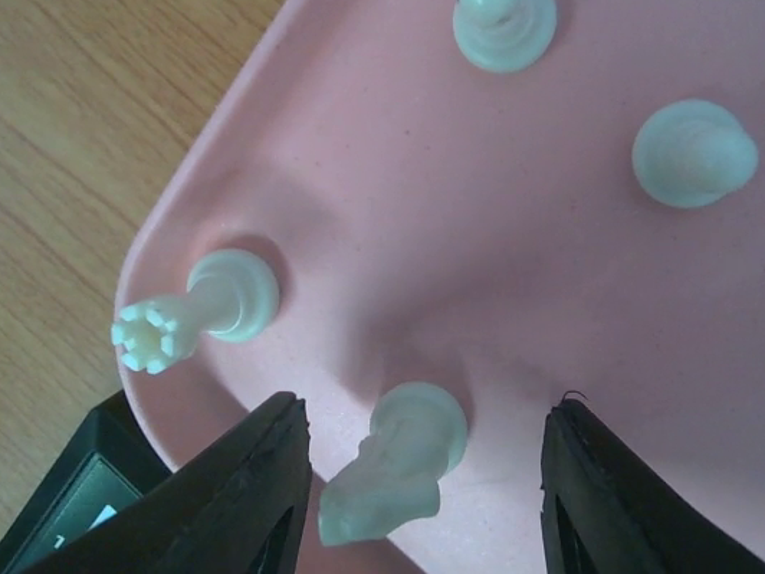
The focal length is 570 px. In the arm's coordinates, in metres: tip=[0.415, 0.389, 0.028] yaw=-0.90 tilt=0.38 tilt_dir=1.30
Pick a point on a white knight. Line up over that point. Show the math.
White knight: at (397, 466)
Spot straight below the gripper: (431, 427)
Error right in the image ≈ -0.003 m
Error up in the image ≈ -0.002 m
Image right, in the arm's axes = (cos(yaw), sin(yaw)) = (cos(-0.90), sin(-0.90)) = (0.622, -0.783)
Image up, in the arm's axes = (-sin(yaw), cos(yaw)) = (0.783, 0.622)
Move = error right × image right + error up × image up = -0.003 × (0.622, -0.783) + (-0.002) × (0.783, 0.622) = (-0.003, 0.001) m
Target = tip + move = (0.415, 0.389) + (-0.003, 0.001) = (0.412, 0.390) m
Length of the move = √((-0.003)² + 0.001²) = 0.003 m
Already lined up (within 0.02 m)? 0.003 < 0.02, so yes
